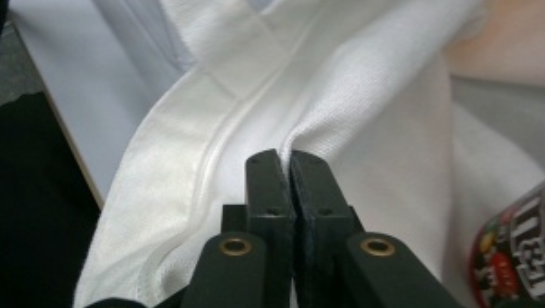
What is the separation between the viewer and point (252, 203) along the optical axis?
80 mm

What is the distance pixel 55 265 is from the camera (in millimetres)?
223

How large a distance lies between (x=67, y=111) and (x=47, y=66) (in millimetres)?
39

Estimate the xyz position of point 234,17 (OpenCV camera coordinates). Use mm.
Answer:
(-13, -48, 137)

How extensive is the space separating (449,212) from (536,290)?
47 millimetres

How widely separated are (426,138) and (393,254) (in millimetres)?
117

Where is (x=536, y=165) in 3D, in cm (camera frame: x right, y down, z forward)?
(12.3, 0.6, 19.1)

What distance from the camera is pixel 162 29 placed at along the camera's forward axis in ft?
0.790

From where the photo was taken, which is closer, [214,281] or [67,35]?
[214,281]

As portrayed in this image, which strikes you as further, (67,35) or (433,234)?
(67,35)

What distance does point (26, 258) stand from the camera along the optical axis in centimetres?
22.3

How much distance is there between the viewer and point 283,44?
0.507ft

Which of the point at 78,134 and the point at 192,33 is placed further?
the point at 78,134

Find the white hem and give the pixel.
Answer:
(292,133)

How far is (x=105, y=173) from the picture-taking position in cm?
19.5

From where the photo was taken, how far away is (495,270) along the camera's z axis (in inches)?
5.85

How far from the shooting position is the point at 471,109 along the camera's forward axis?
206mm

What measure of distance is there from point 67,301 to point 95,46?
0.497 ft
